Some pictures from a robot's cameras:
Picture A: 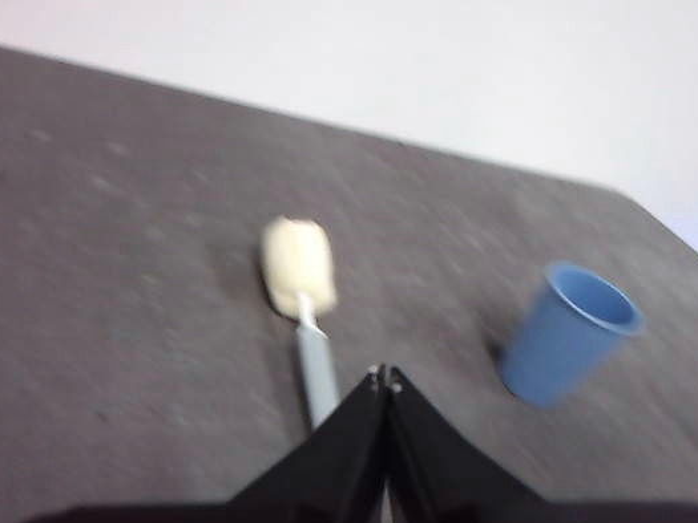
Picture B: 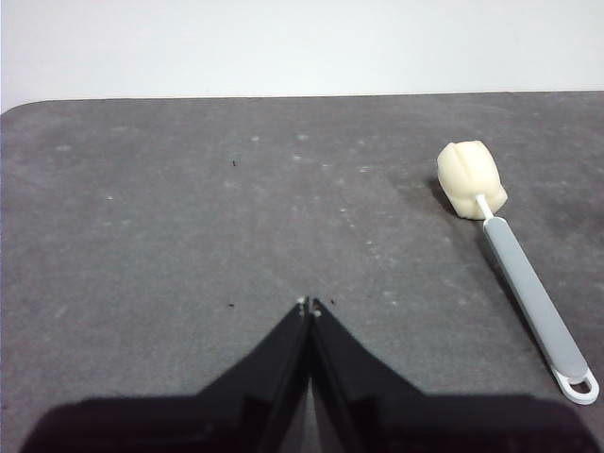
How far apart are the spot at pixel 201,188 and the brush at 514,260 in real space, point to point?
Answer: 0.305 m
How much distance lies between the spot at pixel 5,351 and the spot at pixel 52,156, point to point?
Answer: 0.315 m
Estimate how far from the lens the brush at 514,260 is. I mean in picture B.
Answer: 0.323 m
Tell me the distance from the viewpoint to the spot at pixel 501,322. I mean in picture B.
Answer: 0.293 m
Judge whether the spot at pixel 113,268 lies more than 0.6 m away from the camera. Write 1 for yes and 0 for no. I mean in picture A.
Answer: 0
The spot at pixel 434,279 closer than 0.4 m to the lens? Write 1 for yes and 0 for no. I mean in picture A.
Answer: 0
